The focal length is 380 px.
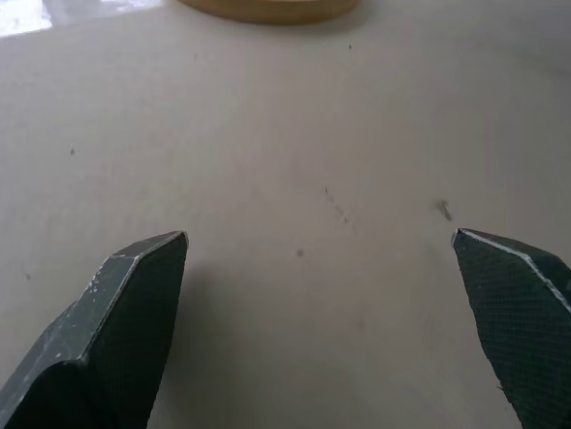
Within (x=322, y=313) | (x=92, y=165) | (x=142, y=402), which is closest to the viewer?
(x=142, y=402)

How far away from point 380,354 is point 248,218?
5.6cm

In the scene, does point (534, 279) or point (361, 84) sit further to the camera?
point (361, 84)

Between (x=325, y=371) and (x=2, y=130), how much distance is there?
135 mm

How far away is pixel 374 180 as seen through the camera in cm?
13.9

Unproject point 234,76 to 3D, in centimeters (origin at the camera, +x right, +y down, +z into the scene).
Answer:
(-2.3, -6.2, 17.2)

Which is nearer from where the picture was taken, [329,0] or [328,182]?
[328,182]

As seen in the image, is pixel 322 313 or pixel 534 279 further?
pixel 322 313

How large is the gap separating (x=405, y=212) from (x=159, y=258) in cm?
8.4

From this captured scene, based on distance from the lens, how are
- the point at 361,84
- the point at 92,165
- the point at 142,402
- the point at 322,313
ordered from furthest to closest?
the point at 361,84, the point at 92,165, the point at 322,313, the point at 142,402

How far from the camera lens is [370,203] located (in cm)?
13.2

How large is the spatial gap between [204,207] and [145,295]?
51mm

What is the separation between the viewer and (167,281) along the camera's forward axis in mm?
86

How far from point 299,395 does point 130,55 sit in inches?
6.34

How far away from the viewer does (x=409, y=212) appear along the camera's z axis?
0.428 feet

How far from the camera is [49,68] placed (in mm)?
161

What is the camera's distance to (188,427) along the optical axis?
81mm

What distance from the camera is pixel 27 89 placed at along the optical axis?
0.492 ft

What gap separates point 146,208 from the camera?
0.120 m

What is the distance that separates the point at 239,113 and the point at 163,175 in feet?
0.145

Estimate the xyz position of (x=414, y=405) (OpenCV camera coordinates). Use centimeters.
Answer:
(3.1, 4.6, 9.0)

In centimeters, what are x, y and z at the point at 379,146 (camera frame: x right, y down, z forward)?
(3.7, -2.7, 15.1)

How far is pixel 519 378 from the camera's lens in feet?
0.240
